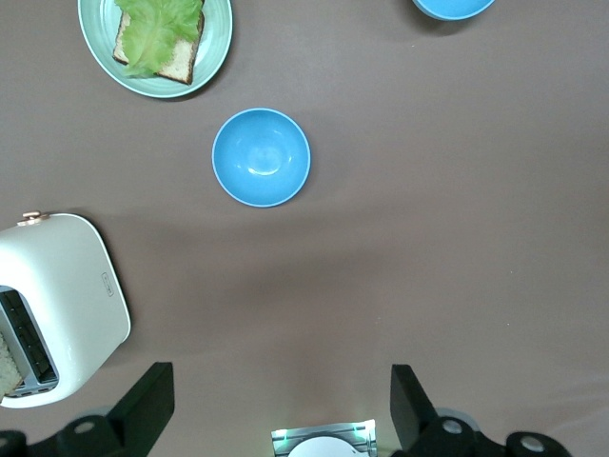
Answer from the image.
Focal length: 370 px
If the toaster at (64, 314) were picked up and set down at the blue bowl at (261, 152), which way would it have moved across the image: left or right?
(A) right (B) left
(A)
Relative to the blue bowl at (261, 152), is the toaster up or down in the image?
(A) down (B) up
(A)
